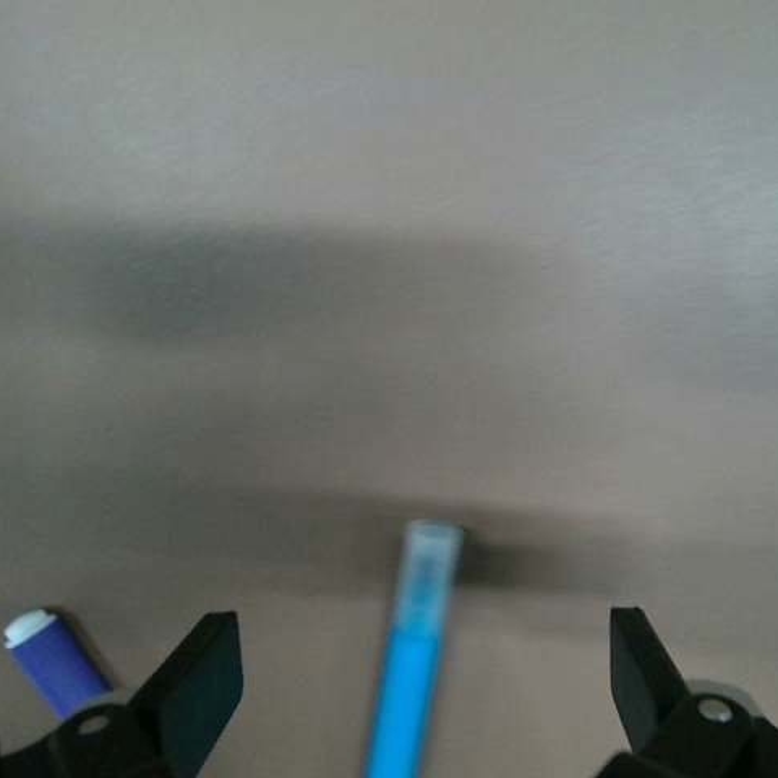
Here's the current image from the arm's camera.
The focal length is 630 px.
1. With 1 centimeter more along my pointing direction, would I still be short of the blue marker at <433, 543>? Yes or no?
yes
